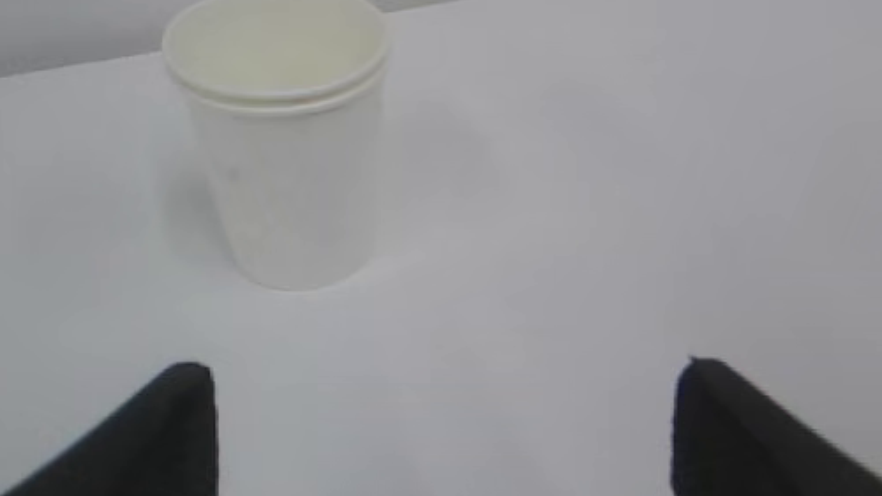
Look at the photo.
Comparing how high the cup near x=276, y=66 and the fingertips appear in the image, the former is higher.
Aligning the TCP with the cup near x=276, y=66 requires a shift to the left.
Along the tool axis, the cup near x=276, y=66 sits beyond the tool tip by 20.0 centimeters.
